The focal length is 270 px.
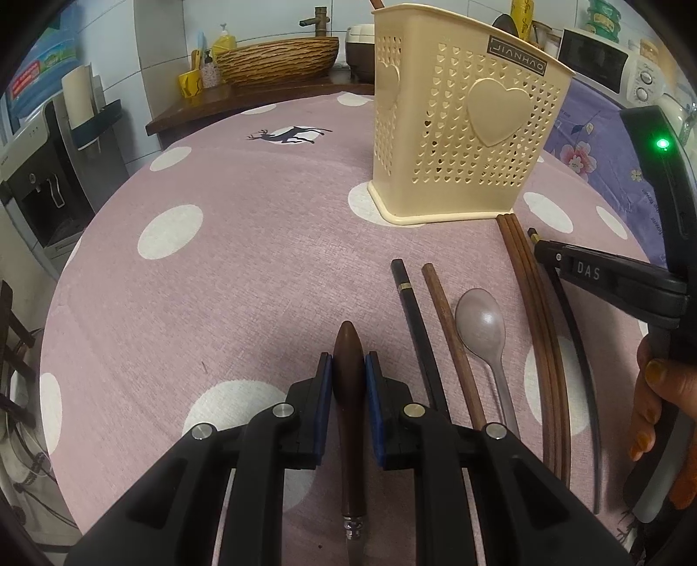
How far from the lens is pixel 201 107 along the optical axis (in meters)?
0.504

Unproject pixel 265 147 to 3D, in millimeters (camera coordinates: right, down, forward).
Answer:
(-100, -172, 275)

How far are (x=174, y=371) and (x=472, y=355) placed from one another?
0.166 meters

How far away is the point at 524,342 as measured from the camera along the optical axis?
137mm

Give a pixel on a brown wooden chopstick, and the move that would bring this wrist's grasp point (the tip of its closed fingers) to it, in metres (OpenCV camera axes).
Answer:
(449, 335), offset (0.054, -0.011, 0.005)

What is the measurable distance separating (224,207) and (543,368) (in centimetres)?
26.4

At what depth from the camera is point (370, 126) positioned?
0.319 metres

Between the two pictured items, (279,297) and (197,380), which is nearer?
(197,380)

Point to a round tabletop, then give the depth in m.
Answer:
(227, 244), 0.178 m

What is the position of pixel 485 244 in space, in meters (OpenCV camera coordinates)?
(0.105, -0.037, 0.184)

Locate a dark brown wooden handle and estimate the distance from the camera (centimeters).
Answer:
(349,362), 11.5 centimeters

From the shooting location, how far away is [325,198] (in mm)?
209

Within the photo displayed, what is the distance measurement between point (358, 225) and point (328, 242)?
0.028 meters

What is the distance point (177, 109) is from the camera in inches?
20.73

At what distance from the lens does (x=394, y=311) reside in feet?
0.488

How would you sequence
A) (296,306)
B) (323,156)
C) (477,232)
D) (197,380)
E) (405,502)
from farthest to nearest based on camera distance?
(323,156)
(477,232)
(296,306)
(197,380)
(405,502)

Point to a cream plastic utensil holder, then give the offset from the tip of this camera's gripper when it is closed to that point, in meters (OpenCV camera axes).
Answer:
(466, 118), offset (0.072, -0.141, -0.004)

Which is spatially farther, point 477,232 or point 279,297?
point 477,232

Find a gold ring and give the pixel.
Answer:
(404,287)

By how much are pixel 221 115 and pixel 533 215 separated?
0.763 meters

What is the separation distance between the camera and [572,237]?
0.204 m

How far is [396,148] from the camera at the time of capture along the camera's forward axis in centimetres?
14.8

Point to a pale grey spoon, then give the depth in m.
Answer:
(482, 322), 0.129 m
